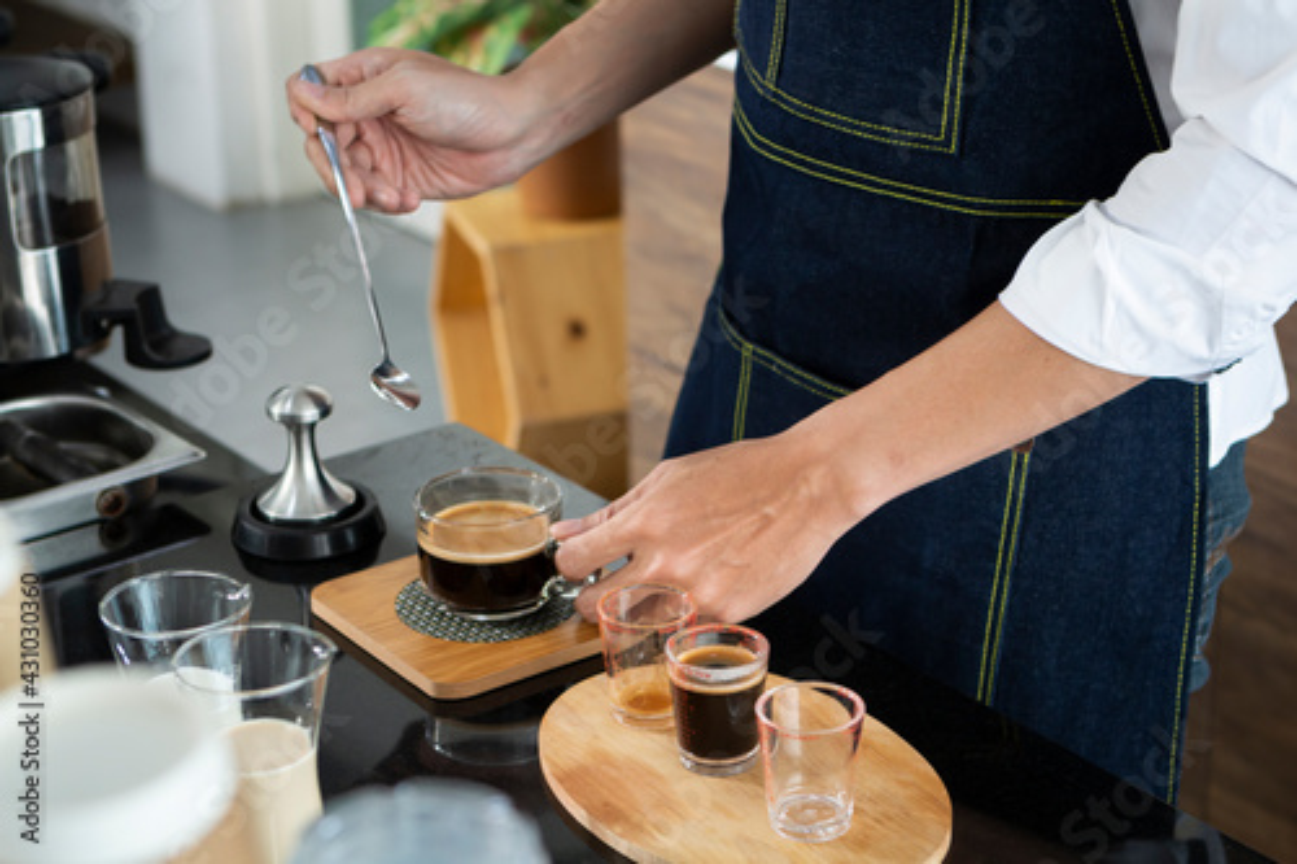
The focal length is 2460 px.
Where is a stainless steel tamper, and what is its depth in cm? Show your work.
Location: (304, 494)
Endpoints: (294, 385), (312, 559)
Span in pixels = √((312 - 294)² + (559 - 385)²) = 175 px
Real span ≈ 9.8 cm
Depth = focal length × real span / span in pixels = 2460 × 9.8 / 175 = 137.8 cm
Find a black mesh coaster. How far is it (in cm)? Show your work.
Location: (465, 629)
Endpoints: (398, 613), (564, 621)
Span in pixels = √((564 - 398)² + (621 - 613)²) = 166 px
Real span ≈ 8.7 cm
Depth = focal length × real span / span in pixels = 2460 × 8.7 / 166 = 128.9 cm
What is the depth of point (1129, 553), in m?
1.40
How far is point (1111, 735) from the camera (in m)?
1.43
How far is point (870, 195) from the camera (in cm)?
139.6
